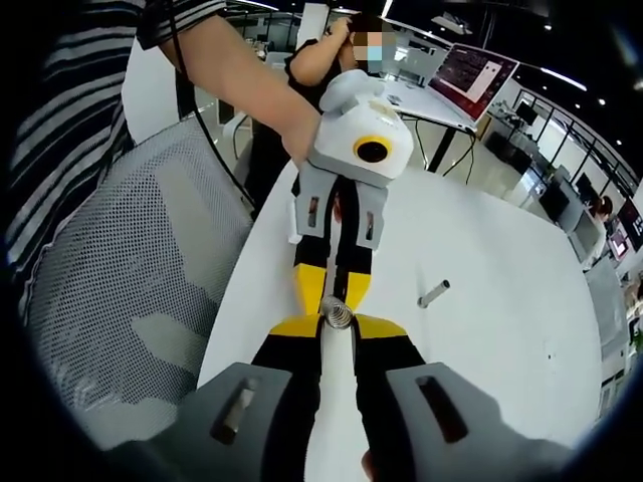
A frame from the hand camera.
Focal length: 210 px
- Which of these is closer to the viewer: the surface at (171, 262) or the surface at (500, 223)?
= surface at (171, 262)
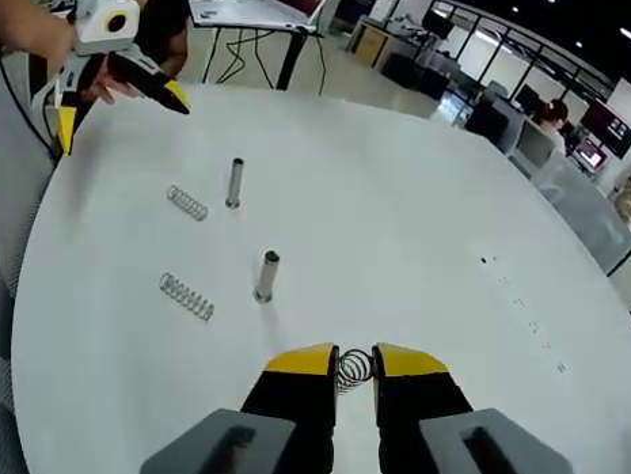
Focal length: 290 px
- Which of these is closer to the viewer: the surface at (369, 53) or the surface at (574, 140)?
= surface at (574, 140)
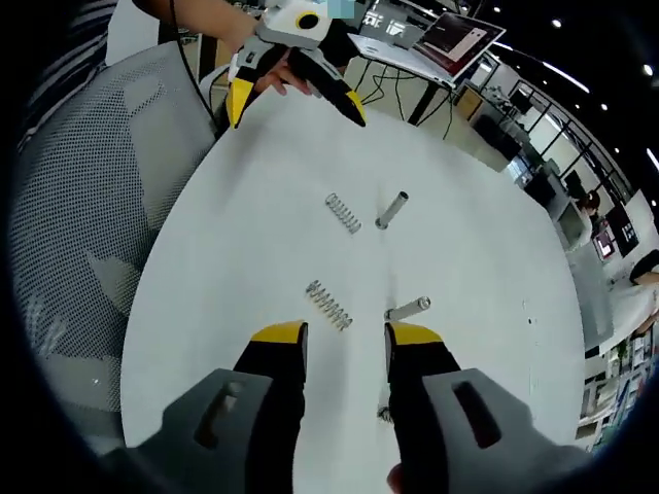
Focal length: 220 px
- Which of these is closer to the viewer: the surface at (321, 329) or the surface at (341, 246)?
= surface at (321, 329)
